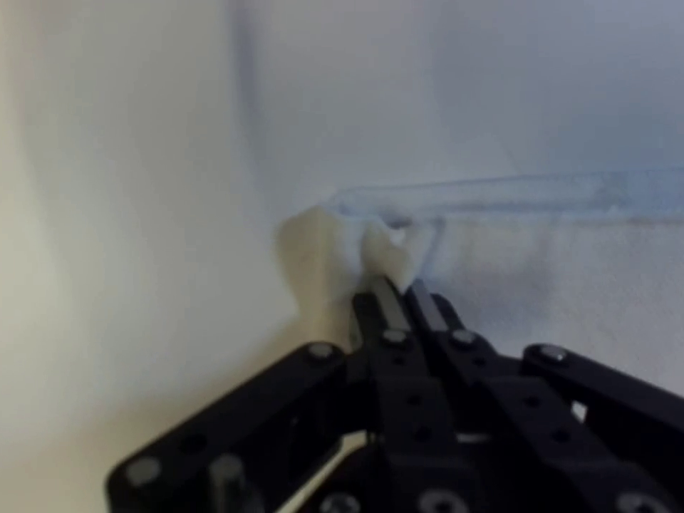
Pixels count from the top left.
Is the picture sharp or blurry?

It is rather blurry, with soft detail across much of the picture.

In this picture, how far from the camera is the point at (23, 190), in inches? No need to be exact. Digits only.

7

dist the point at (449, 323) to the point at (83, 350), in inches? No need to be exact. Digits only.

5

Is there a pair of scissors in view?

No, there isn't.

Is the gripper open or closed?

The gripper is closed, with its fingertips pinched together.

what is distance between the point at (23, 190) and the spot at (612, 278)
Use inches. No need to be exact. Digits only.

8

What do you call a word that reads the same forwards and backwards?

A palindrome

whats closer to the camera the point at (449, 323) or the spot at (612, 278)

point at (449, 323)

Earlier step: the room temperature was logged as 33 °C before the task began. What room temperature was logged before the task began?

The logged room temperature was 33 °C.

